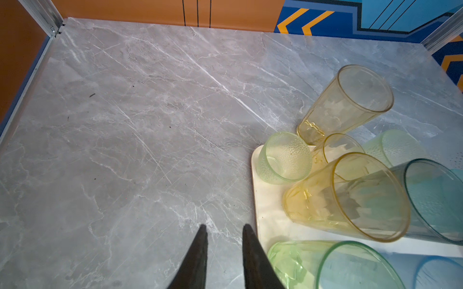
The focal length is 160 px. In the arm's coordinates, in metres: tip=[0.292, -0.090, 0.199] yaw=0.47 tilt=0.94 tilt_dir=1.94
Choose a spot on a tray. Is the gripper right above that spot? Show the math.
Tray: pixel (269, 217)
Spot straight below the gripper: (208, 231)
Gap right in the image ≈ 0.103 m
Gap up in the image ≈ 0.019 m
Image right, in the arm's axes = (cos(yaw), sin(yaw)) = (cos(0.47), sin(0.47)) = (0.892, 0.453)
Image up, in the arm's axes = (-sin(yaw), cos(yaw)) = (-0.453, 0.892)
Move = gap right * image right + gap up * image up = 0.103 * (0.892, 0.453) + 0.019 * (-0.453, 0.892) = (0.083, 0.064) m
Goal = tip + move = (0.292, -0.090) + (0.083, 0.064) = (0.375, -0.026) m
Distance to move = sqrt(0.083^2 + 0.064^2) = 0.105 m
Lined up (within 0.02 m)? 0.105 >= 0.02, so no
